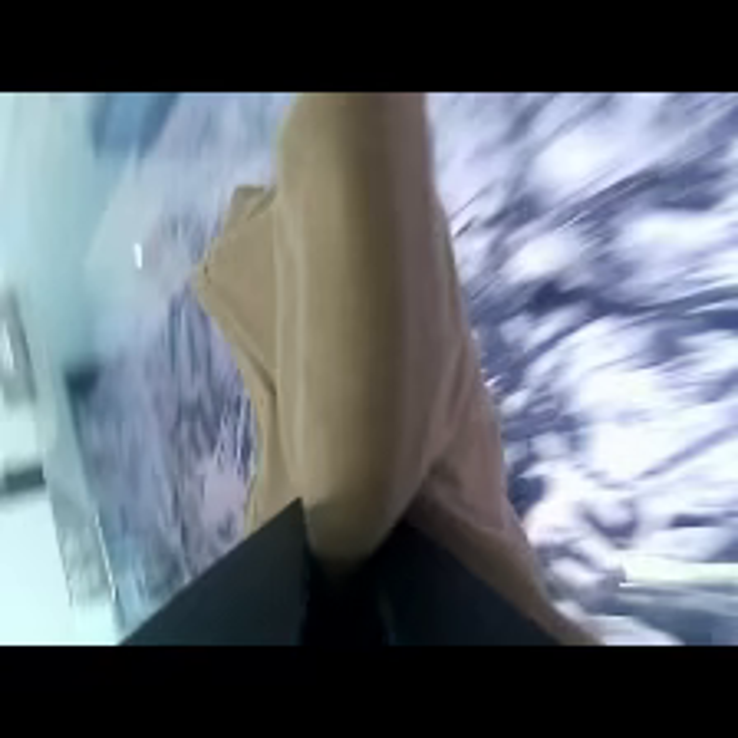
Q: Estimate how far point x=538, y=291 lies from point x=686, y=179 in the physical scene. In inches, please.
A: 2.6 inches
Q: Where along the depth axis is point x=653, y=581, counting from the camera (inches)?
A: 10.0 inches
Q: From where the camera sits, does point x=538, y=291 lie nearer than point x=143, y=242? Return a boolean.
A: true
